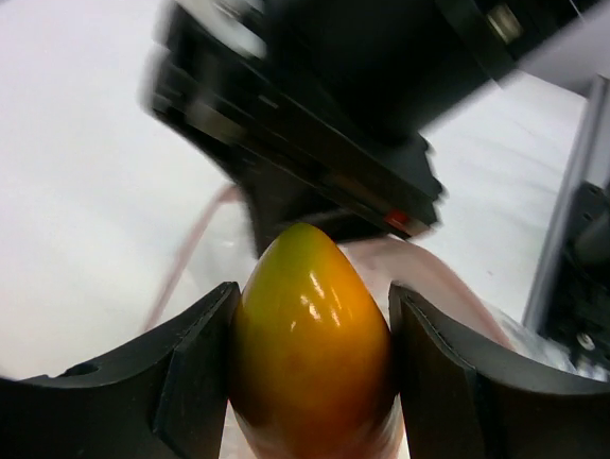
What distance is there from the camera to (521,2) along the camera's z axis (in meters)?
0.087

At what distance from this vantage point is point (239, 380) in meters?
0.114

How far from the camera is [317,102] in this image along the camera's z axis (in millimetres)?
101

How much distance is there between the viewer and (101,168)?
40.6 centimetres

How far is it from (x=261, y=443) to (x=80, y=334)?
0.864ft

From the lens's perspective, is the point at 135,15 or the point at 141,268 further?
the point at 135,15

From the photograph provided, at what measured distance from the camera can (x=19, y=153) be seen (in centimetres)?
40.7

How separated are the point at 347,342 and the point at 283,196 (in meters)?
0.074

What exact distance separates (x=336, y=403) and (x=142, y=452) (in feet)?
0.170

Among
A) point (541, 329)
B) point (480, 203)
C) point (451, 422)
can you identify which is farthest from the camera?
point (480, 203)

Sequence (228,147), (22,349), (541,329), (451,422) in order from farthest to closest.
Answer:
1. (541,329)
2. (22,349)
3. (228,147)
4. (451,422)

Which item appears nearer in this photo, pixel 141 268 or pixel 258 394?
pixel 258 394

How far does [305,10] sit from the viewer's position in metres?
0.107

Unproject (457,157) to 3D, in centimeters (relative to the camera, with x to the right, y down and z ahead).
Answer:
(16.9, -7.9, 45.7)

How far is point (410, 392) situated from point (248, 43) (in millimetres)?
99

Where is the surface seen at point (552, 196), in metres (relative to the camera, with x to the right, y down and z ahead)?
(0.266, -0.036, 0.440)

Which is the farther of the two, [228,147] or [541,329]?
[541,329]

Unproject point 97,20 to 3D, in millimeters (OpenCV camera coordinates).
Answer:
(-264, -264, 530)

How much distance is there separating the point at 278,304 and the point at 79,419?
6.1 centimetres

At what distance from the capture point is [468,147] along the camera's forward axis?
18.40 inches

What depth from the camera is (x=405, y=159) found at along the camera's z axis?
0.126 m

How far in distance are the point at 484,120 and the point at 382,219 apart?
0.424m

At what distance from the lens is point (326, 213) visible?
0.165 m
